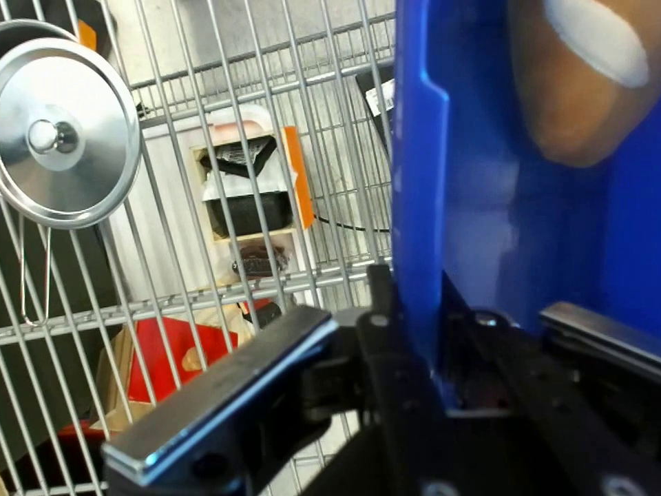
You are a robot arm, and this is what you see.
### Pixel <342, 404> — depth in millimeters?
125 millimeters

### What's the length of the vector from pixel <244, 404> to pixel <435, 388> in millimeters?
36 millimeters

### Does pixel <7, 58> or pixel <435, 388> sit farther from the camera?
pixel <7, 58>

